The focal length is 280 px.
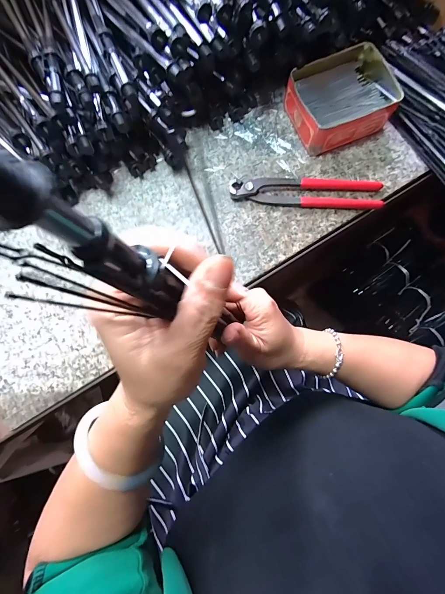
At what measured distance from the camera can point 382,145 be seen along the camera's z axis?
0.391 metres

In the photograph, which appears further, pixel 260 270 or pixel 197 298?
pixel 260 270

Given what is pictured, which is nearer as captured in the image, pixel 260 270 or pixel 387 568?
pixel 387 568

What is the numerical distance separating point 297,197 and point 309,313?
2.721 feet

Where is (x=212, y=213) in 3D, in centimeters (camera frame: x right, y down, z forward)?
(-1.3, -11.2, 37.9)

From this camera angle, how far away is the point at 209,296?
12.7cm

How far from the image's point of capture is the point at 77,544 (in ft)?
0.698

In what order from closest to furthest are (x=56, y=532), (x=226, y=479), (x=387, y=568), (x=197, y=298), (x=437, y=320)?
(x=197, y=298), (x=387, y=568), (x=56, y=532), (x=226, y=479), (x=437, y=320)

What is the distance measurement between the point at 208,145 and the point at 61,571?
466 millimetres

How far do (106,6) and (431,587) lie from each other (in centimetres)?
62.6

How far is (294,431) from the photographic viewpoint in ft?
0.959

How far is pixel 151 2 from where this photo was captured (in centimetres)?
32.9

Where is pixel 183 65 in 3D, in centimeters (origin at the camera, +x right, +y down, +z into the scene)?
(-4.3, -25.2, 31.0)

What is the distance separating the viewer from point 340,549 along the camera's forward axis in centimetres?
17.9

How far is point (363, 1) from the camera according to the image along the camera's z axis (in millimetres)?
379

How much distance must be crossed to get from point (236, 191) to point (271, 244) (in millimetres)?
82

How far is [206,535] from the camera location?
23.6 centimetres

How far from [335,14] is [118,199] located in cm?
33.5

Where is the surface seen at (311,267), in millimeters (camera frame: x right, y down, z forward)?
(331, -107, 1049)

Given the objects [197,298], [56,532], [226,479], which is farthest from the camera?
[226,479]

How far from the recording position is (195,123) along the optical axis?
401 millimetres

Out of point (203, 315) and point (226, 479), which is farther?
point (226, 479)

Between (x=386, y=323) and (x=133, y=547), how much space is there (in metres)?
0.877
